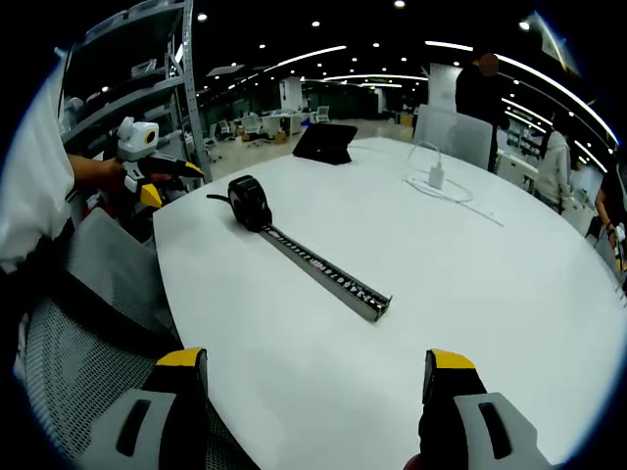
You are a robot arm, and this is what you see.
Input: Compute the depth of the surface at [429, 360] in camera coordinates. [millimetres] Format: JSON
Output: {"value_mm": 91}
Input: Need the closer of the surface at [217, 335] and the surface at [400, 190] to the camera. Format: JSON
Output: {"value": "surface at [217, 335]"}
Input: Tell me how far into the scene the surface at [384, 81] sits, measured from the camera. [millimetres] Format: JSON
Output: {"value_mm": 3909}
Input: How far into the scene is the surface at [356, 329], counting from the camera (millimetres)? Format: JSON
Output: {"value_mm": 203}
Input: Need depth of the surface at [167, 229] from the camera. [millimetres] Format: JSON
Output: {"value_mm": 379}
